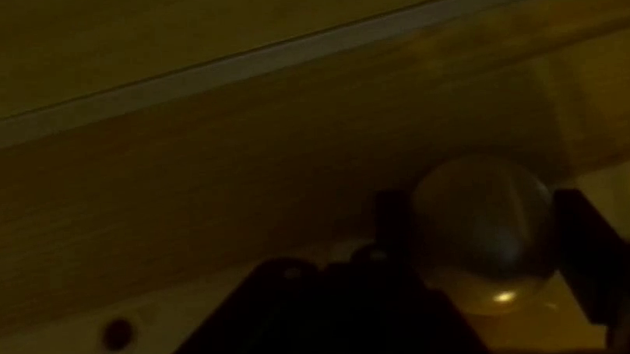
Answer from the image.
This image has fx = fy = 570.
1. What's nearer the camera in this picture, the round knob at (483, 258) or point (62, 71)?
The round knob at (483, 258)
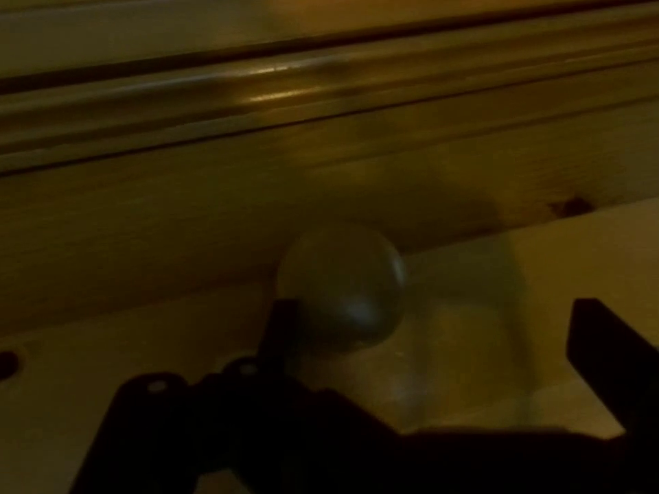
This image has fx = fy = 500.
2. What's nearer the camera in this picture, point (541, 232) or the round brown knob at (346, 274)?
The round brown knob at (346, 274)
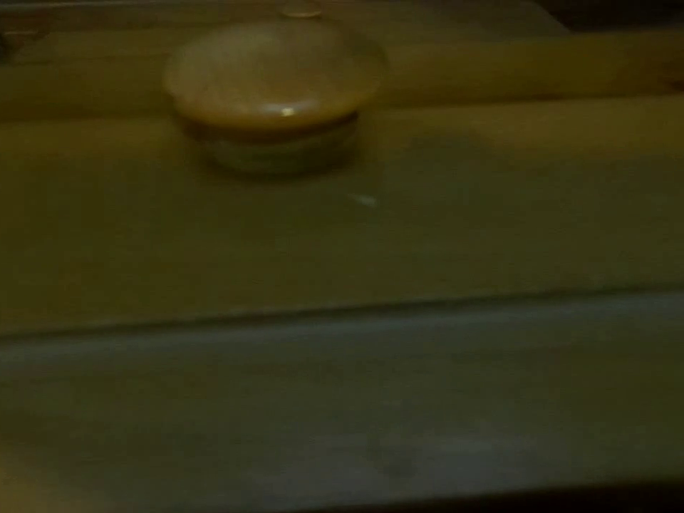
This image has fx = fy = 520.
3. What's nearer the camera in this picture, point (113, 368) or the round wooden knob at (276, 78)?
Point (113, 368)
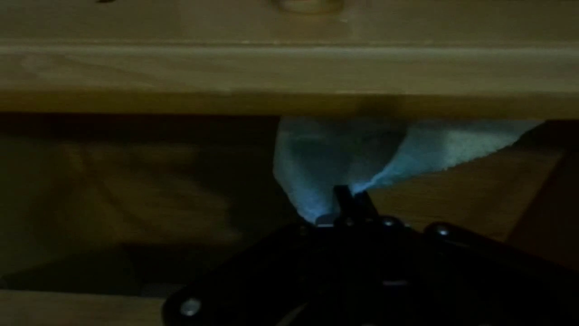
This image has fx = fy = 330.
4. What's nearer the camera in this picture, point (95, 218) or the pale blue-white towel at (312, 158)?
The pale blue-white towel at (312, 158)
